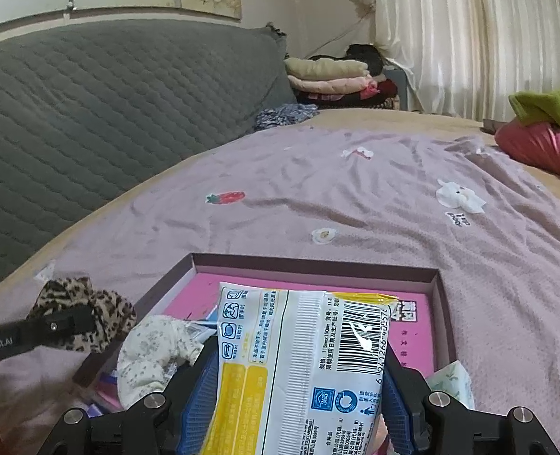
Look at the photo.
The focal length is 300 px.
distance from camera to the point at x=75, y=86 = 22 inches.
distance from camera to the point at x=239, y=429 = 3 inches.
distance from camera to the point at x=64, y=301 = 7 inches.
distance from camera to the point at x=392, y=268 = 11 inches.
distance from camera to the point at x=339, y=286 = 12 inches.
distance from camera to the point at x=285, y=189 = 22 inches.
